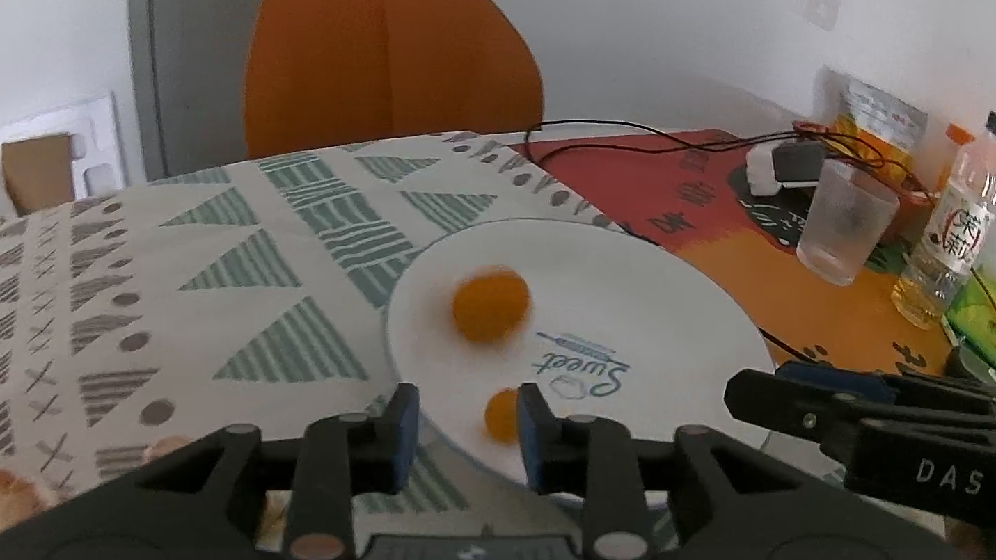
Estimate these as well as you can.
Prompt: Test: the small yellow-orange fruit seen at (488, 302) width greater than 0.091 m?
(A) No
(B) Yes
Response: (A) No

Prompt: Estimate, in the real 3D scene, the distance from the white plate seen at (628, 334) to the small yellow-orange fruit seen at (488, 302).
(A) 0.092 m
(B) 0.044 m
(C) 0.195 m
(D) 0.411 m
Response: (A) 0.092 m

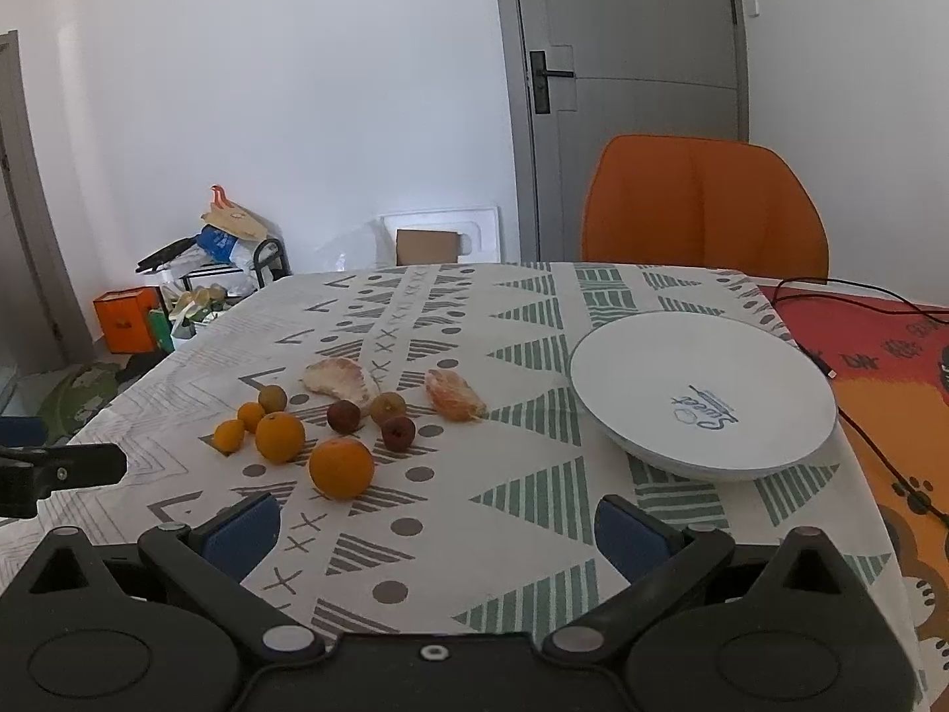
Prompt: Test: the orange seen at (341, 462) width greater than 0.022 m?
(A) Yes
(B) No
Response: (A) Yes

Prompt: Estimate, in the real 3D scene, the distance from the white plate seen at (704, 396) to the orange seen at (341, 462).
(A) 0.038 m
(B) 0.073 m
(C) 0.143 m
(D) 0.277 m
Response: (D) 0.277 m

